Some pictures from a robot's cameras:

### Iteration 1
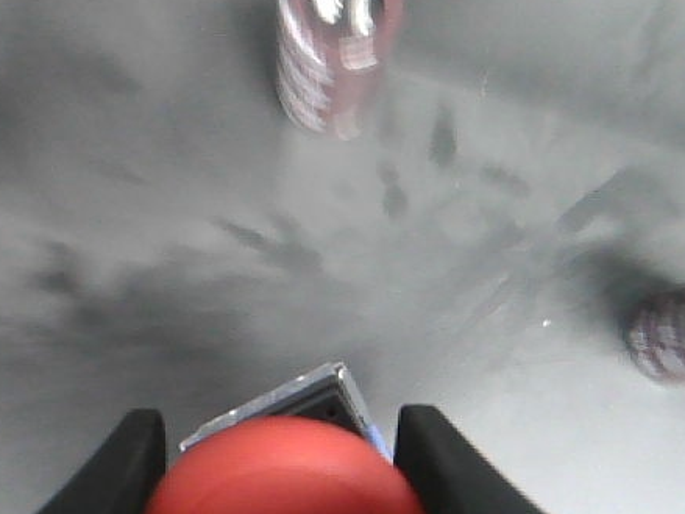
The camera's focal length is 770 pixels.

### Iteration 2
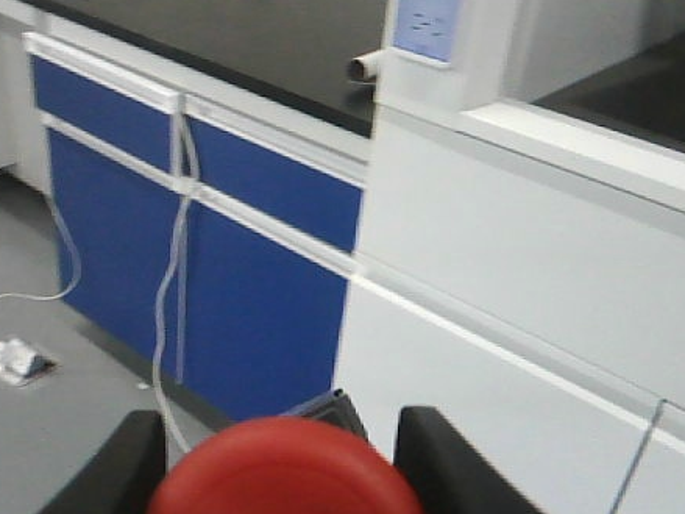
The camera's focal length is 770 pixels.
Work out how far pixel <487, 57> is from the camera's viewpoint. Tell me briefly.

764 millimetres or so.

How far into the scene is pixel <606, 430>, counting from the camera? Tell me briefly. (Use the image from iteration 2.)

I'd say 807 millimetres.

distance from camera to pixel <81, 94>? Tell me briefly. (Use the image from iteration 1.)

Close to 250 millimetres.

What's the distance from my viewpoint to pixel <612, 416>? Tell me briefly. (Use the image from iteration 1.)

Its depth is about 236 millimetres.

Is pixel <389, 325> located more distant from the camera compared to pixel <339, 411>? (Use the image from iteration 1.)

yes

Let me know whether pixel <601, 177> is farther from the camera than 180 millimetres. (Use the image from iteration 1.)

yes

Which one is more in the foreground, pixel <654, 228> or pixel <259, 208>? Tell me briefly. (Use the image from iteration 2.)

I'd say pixel <654, 228>.

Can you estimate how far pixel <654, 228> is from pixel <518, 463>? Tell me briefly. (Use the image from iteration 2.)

Estimated: 328 millimetres.

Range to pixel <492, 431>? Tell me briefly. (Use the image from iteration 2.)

Maybe 898 millimetres.

